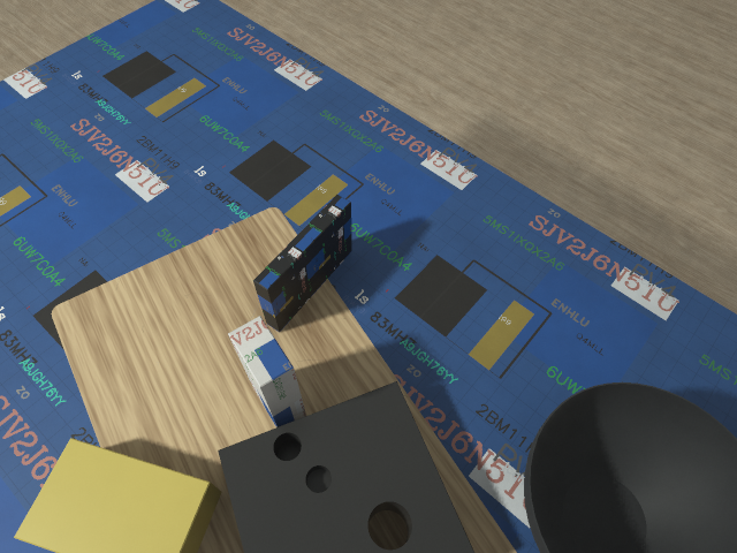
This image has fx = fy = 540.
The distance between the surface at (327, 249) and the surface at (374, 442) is 174 millimeters.
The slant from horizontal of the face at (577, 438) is 50°.
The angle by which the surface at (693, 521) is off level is 49°.
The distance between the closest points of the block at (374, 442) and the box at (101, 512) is 10 millimeters.
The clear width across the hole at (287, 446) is 21 millimeters.
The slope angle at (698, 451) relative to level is 67°.
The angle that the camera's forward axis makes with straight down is 32°.
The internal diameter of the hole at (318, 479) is 19 millimeters.
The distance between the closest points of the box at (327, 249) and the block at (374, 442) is 94 millimeters.
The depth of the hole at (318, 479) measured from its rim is 12 millimeters.
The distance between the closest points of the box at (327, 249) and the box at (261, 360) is 40 millimeters.
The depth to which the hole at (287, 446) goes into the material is 25 millimeters.
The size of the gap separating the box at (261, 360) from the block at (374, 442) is 6 millimeters.
